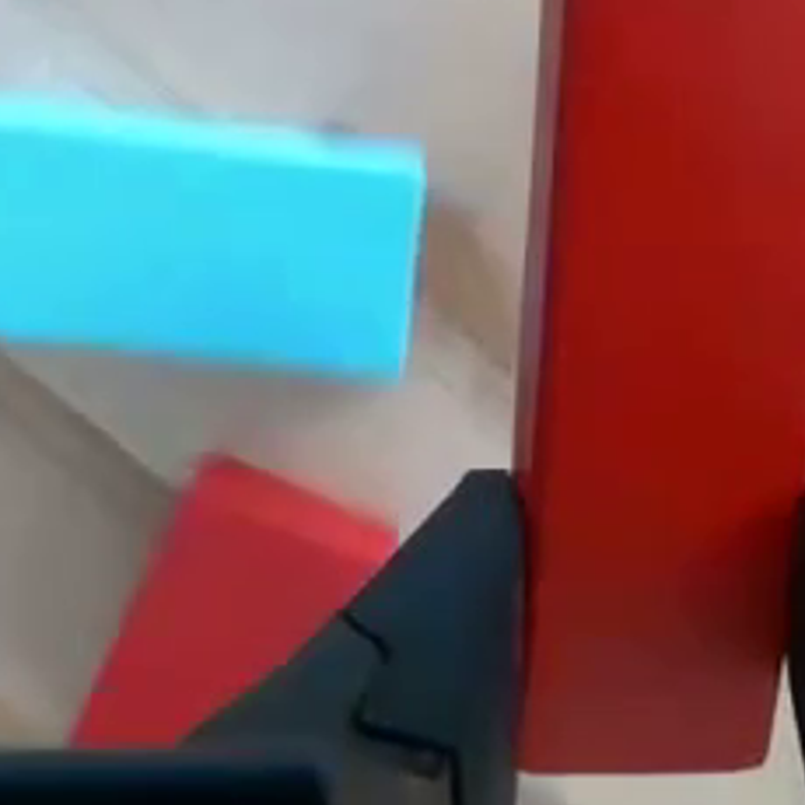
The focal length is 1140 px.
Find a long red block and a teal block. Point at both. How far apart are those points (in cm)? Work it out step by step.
Long red block: pixel (715, 5), depth: about 8.0 cm
Teal block: pixel (141, 232), depth: about 14.2 cm
Gap in the image plane: about 6.3 cm
Depth gap = 14.2 - 8.0 = 6.2 cm
Distance = sqrt(gap in the image plane^2 + depth gap^2) = sqrt(6.3^2 + 6.2^2) = 8.8 cm
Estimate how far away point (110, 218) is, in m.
0.14
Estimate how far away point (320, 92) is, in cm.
15.2
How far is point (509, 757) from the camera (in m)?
0.09
